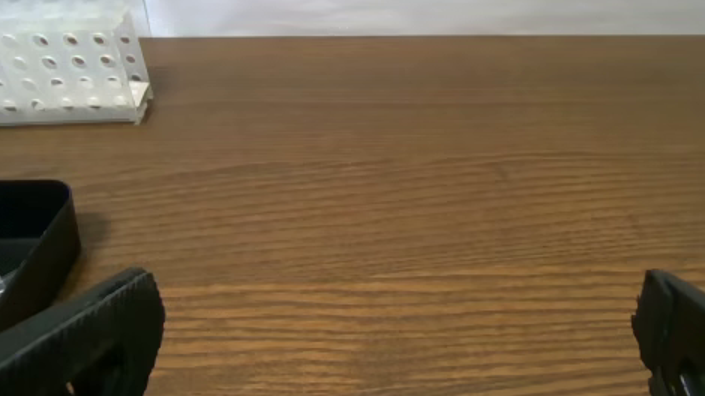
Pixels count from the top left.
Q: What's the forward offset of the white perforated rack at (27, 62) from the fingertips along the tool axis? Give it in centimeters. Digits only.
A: 27.8
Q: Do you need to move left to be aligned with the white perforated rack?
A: Yes.
